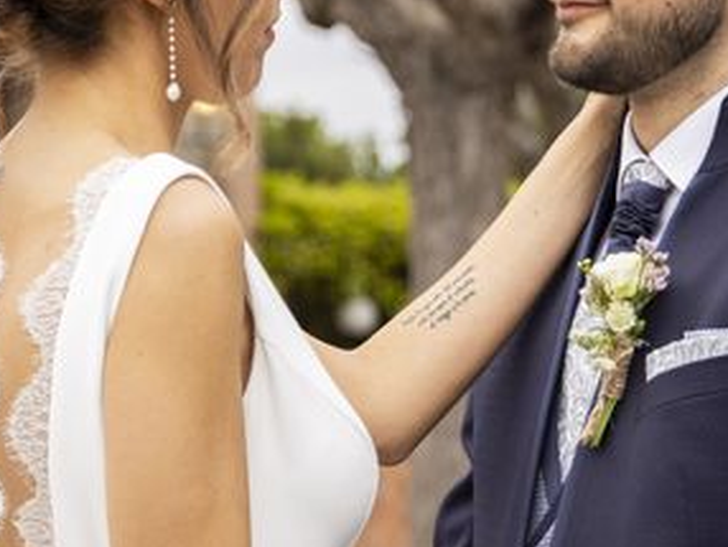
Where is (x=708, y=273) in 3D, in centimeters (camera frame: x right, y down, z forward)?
(37, 0, 259)

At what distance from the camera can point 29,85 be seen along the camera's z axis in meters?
2.65

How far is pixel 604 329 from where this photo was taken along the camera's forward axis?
2.60 m

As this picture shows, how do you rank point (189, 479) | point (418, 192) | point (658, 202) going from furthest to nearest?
point (418, 192)
point (658, 202)
point (189, 479)

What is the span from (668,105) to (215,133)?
714 cm

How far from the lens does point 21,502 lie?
2433 mm

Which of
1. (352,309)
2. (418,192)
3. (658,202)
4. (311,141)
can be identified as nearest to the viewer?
(658,202)

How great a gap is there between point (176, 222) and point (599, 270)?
515 mm

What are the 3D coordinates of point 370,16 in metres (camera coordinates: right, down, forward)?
(0.03, -1.24, 11.52)

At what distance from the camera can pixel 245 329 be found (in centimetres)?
254

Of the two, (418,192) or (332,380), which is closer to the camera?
(332,380)

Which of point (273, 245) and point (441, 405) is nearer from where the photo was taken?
point (441, 405)

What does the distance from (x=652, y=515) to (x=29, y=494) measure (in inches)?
25.2

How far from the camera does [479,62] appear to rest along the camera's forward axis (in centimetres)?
1133

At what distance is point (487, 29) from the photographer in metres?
11.1

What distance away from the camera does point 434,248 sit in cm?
1140

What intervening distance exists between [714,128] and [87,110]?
72 centimetres

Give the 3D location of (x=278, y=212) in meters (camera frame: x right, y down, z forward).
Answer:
(-0.62, -0.45, 17.59)

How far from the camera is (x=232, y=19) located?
255 centimetres

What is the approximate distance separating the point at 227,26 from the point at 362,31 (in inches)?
358

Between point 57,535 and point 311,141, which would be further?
point 311,141

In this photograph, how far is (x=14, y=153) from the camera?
8.32ft

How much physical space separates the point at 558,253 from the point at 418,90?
859 cm
